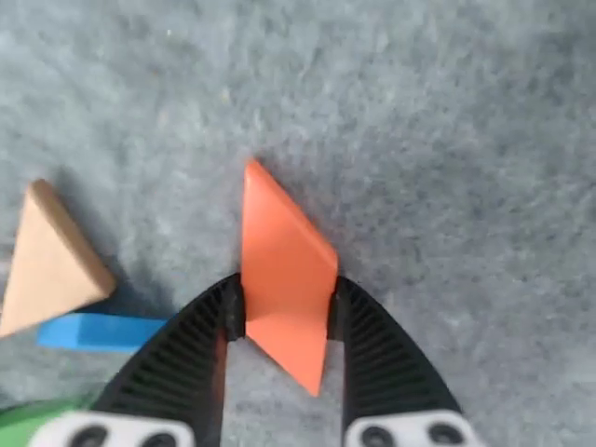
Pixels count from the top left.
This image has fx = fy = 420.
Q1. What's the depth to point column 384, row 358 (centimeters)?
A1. Looks like 9.2 cm.

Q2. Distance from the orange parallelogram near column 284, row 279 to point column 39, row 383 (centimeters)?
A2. It's about 9.2 cm.

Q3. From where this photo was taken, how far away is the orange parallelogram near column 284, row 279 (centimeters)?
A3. Somewhere near 11.3 cm.

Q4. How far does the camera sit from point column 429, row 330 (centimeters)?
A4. Estimated at 12.7 cm.

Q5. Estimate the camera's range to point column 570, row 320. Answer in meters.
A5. That's 0.126 m.

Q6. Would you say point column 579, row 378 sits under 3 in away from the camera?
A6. No

